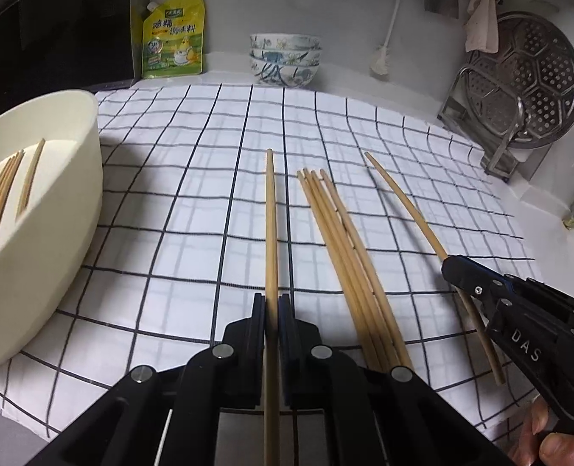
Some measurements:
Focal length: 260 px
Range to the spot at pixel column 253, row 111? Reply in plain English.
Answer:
The spot at pixel column 253, row 111 sits 31.3cm from the camera.
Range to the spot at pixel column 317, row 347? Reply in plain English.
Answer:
The spot at pixel column 317, row 347 sits 8.0cm from the camera.
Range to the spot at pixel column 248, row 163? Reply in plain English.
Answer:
The spot at pixel column 248, row 163 sits 24.4cm from the camera.
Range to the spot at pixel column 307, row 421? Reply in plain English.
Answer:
The spot at pixel column 307, row 421 sits 11.3cm from the camera.
